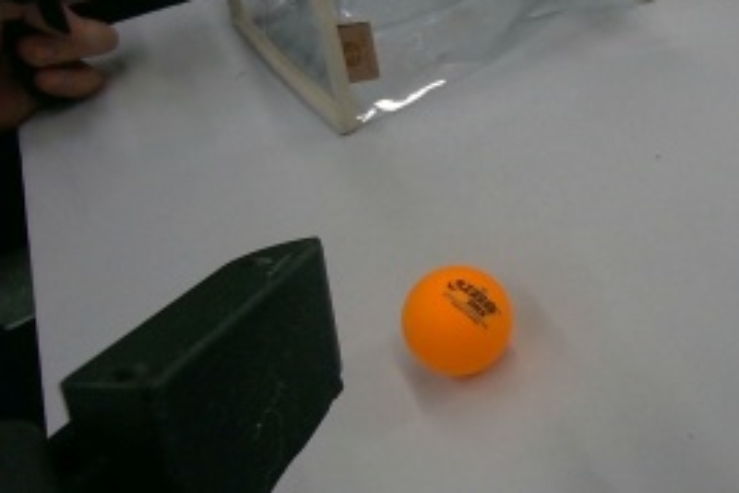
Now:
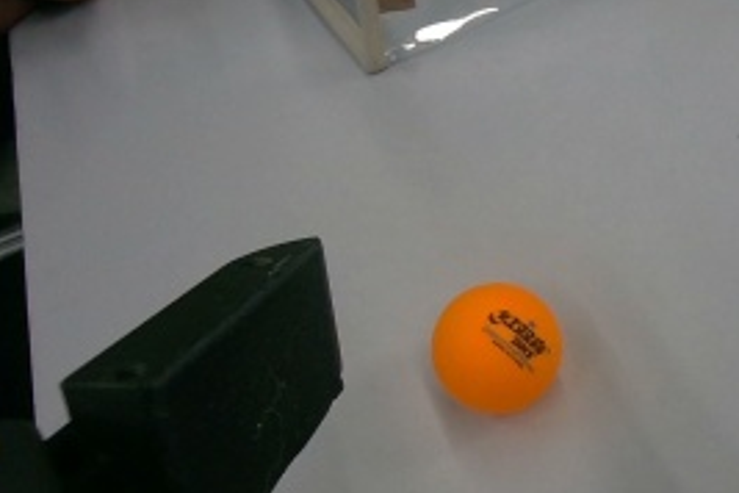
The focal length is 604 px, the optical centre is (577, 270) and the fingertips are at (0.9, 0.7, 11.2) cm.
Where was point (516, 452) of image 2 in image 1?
[478, 411]
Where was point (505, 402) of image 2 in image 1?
[464, 362]
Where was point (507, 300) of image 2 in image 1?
[463, 274]
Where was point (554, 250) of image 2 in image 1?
[506, 254]
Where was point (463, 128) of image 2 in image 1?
[424, 170]
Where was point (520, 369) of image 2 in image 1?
[475, 325]
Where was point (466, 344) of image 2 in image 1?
[429, 310]
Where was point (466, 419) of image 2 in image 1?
[434, 387]
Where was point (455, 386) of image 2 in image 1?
[422, 350]
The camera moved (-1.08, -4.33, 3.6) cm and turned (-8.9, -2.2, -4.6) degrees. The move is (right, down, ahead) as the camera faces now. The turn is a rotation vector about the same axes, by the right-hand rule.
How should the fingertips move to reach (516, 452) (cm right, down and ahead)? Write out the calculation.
Match in image 1: (478, 411)
Lens distortion: small
Without the rotation = (478, 411) rotated by (8.9, 2.2, 4.6) degrees = (497, 307)
Shift in y = 307 - 452 = -145 px
Pixels from centre = 307 - 270 = 37 px
Depth = (focal length * move down - pixels from centre * move ahead) / shift = (604 * (-4.33) - 37 * 3.6) / (-145) = (-2615.32 - 133.2) / (-145) = -2748.52 / (-145) = 19.0 cm
Right of the camera = (x - centre x) * depth / focal length = (516 - 577) * 19.0 / 604 = -1.9 cm
Down from the camera = (y - centre y) * depth / focal length = (452 - 270) * 19.0 / 604 = 5.7 cm
From the fingertips = (right, down, depth) - fingertips = (-1.9, 5.7, 19.0) - (0.9, 0.7, 11.2) = (-2.8, 5.0, 7.8) cm
Is that point where the fingertips would close? no
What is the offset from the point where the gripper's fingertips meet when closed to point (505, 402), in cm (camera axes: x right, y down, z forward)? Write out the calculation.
Match in image 1: (464, 362)
Lens distortion: small
Without the rotation = (464, 362) rotated by (8.9, 2.2, 4.6) degrees = (486, 259)
Shift in y = 259 - 402 = -143 px
Pixels from centre = 259 - 270 = -11 px
Depth = (focal length * move down - pixels from centre * move ahead) / shift = (604 * (-4.33) - (-11) * 3.6) / (-143) = (-2615.32 - (-39.6)) / (-143) = -2575.72 / (-143) = 18.0 cm
Right of the camera = (x - centre x) * depth / focal length = (505 - 577) * 18.0 / 604 = -2.1 cm
Down from the camera = (y - centre y) * depth / focal length = (402 - 270) * 18.0 / 604 = 3.9 cm
From the fingertips = (right, down, depth) - fingertips = (-2.1, 3.9, 18.0) - (0.9, 0.7, 11.2) = (-3.0, 3.2, 6.8) cm
Is that point where the fingertips would close? no
